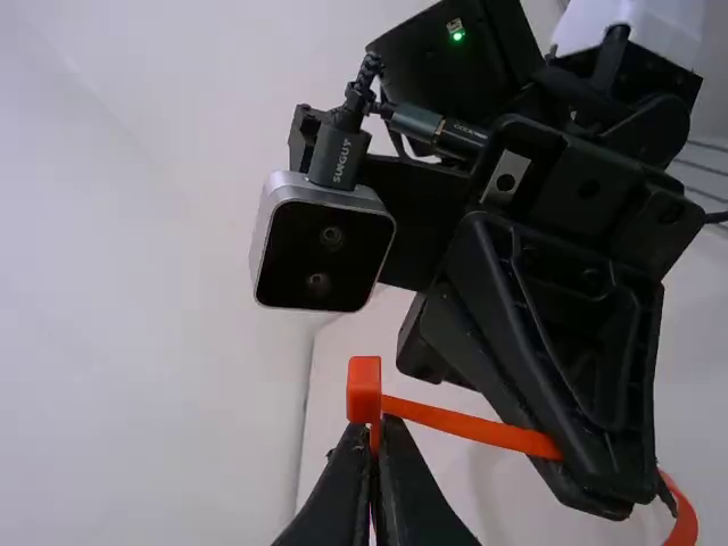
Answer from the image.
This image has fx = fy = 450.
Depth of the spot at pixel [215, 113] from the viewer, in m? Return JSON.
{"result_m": 0.821}
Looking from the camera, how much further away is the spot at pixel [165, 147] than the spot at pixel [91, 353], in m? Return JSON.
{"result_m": 0.330}
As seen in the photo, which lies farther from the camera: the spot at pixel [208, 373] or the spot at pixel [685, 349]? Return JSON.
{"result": "spot at pixel [208, 373]"}
